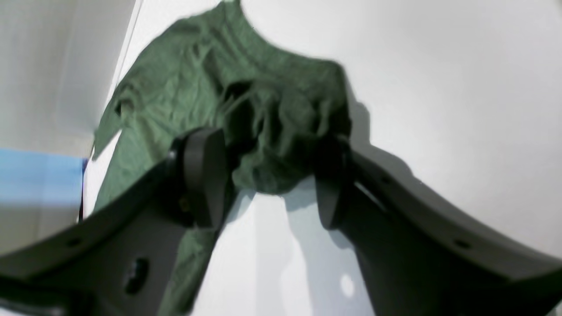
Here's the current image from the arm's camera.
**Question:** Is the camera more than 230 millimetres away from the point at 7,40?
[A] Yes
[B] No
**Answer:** A

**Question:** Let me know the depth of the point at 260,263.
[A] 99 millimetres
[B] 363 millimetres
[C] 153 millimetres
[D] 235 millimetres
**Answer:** C

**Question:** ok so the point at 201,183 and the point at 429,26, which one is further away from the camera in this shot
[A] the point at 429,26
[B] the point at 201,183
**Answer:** A

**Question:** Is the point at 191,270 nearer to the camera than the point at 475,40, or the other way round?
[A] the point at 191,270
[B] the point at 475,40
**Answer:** B

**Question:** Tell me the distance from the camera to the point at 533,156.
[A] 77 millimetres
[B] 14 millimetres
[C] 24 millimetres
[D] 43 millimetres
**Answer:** A

